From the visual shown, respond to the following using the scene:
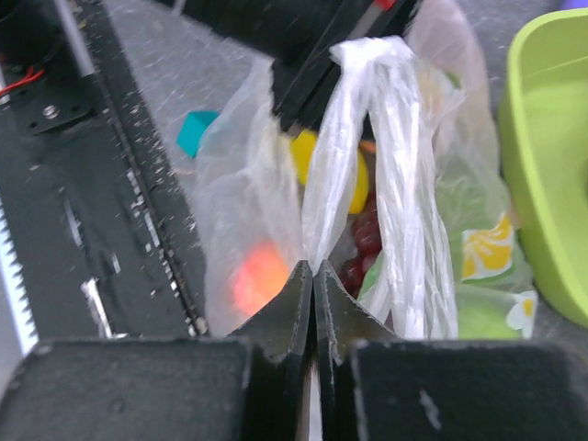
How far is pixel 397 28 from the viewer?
0.585ft

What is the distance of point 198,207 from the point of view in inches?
14.11

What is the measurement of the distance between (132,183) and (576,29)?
414 mm

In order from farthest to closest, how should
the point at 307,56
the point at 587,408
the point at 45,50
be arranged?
the point at 45,50 > the point at 307,56 > the point at 587,408

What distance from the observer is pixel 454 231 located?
0.765 ft

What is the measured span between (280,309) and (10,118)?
41.7 centimetres

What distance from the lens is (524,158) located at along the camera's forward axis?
0.900 ft

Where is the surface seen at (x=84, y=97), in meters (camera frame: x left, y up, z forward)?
(0.201, 0.118, 0.393)

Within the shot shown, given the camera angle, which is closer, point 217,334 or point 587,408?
point 587,408

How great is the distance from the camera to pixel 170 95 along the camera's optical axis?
0.401m

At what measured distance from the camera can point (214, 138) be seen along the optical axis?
34.5 centimetres

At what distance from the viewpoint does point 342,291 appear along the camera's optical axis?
107 mm

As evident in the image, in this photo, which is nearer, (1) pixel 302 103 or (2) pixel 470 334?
(1) pixel 302 103

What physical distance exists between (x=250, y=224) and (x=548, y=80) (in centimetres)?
32.0

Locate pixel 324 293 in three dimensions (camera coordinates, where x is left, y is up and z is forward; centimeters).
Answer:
(-0.8, -1.9, 10.5)

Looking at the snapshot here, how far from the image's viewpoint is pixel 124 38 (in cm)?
42.7

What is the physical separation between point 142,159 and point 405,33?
11.01 inches

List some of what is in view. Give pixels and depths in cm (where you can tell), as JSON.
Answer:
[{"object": "orange fruit", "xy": [259, 277], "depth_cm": 32.3}, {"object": "twisted handle", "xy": [402, 184]}]
